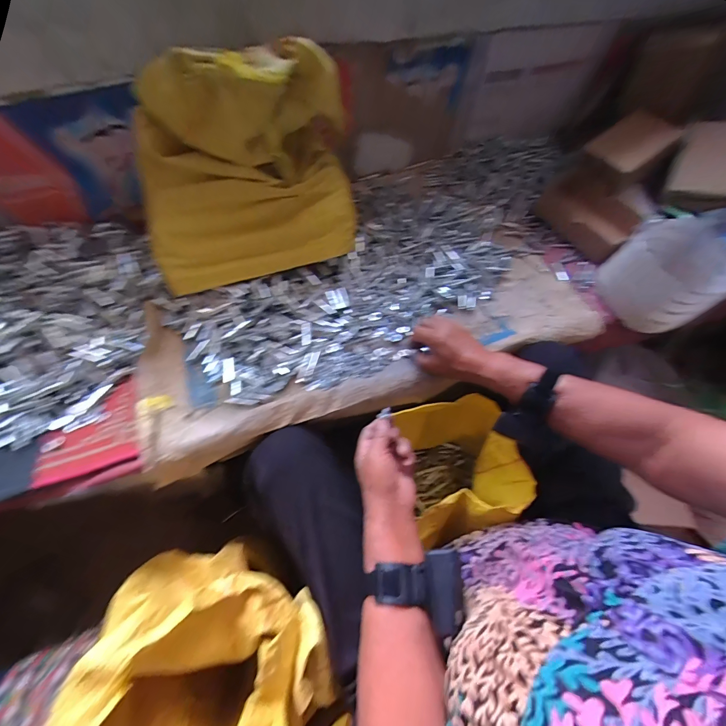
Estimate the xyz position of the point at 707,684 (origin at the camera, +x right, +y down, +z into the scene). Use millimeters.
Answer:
(164, 154, 159)

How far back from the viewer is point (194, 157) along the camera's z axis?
0.523m

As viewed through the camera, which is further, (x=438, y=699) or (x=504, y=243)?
(x=504, y=243)

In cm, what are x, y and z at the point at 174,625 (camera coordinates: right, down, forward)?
(-21.4, 29.7, 37.8)

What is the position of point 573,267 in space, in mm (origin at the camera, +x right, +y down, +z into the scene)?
(435, -197, 689)

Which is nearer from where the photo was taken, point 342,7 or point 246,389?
point 246,389

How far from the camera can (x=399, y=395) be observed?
534 millimetres

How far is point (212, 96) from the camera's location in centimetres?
39.4

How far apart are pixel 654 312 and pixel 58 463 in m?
0.935

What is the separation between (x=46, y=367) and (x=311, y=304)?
1.348 ft

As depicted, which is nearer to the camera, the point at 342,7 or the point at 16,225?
the point at 16,225

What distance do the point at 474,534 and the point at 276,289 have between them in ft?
1.647

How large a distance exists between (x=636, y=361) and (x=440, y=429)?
0.677 m

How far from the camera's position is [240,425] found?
1.572 feet

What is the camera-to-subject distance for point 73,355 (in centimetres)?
50.5

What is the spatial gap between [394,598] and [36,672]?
0.547 m

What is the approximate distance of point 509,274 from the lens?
0.663m

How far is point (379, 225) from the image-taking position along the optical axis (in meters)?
0.706

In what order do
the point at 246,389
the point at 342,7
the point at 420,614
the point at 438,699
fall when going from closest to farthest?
the point at 438,699 < the point at 420,614 < the point at 246,389 < the point at 342,7

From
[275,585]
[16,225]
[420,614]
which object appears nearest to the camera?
[420,614]

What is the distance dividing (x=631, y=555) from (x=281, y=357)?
0.469 metres

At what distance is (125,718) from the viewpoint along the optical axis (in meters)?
0.401

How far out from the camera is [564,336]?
59.9 cm
